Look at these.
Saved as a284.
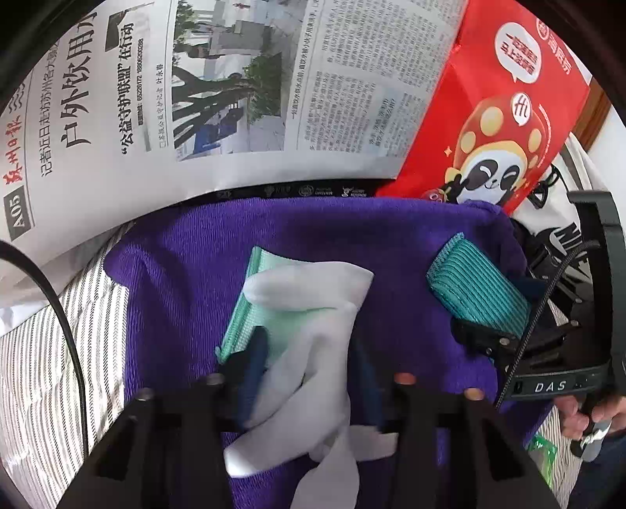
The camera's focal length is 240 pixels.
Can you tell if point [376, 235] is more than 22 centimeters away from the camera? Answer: Nope
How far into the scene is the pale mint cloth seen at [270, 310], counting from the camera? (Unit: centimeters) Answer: I'd say 12.5 centimeters.
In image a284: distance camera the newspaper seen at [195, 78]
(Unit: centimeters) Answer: The depth is 7.5 centimeters.
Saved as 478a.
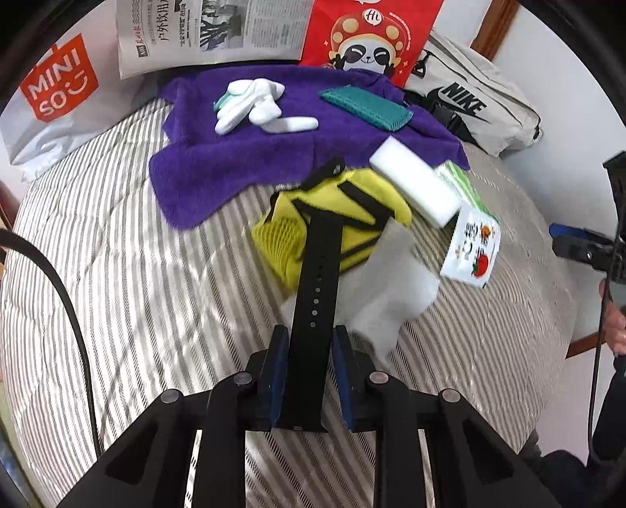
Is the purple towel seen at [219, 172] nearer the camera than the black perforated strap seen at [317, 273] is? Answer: Nope
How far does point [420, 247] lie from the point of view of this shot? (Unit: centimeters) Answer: 18.9 centimeters from the camera.
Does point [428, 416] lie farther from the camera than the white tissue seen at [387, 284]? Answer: Nope
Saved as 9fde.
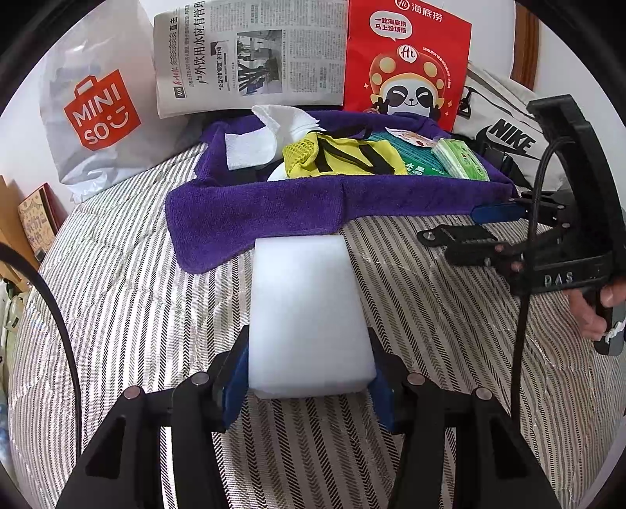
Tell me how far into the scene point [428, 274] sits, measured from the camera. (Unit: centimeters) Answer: Looks like 15.5 centimeters.
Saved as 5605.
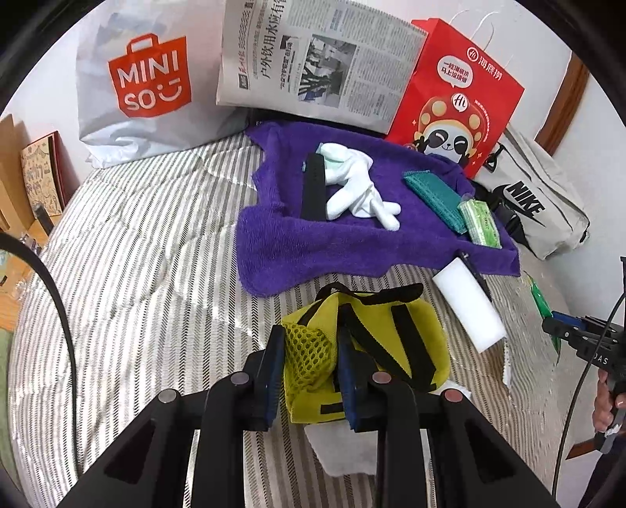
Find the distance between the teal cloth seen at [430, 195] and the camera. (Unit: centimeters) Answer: Its depth is about 27.8 centimeters.
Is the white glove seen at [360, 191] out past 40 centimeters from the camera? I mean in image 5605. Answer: Nope
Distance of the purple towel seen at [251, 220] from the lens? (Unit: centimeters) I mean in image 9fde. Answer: That's 15.6 centimeters.
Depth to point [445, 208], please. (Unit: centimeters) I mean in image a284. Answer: I'd say 17.9 centimeters.
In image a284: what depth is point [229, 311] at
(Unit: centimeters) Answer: Approximately 12.9 centimeters.
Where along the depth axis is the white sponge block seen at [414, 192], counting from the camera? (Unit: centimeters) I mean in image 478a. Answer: Its depth is about 16.6 centimeters.
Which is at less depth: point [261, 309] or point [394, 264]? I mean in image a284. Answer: Point [261, 309], it seems.
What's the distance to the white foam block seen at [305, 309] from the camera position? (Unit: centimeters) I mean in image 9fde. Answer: Maybe 10.2 centimeters.
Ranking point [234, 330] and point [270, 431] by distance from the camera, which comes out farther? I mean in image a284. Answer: Point [234, 330] sits farther back.
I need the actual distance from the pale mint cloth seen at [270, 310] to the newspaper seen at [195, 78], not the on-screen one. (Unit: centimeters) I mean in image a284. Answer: Somewhere around 12.5 centimeters.
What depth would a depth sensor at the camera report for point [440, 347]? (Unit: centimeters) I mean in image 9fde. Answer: 12.0 centimeters.
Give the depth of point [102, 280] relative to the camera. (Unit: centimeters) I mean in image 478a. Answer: 12.2 centimeters.
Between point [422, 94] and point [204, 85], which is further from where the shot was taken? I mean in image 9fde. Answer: That's point [422, 94].
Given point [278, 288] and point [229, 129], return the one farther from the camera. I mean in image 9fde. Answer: Point [229, 129] is farther.
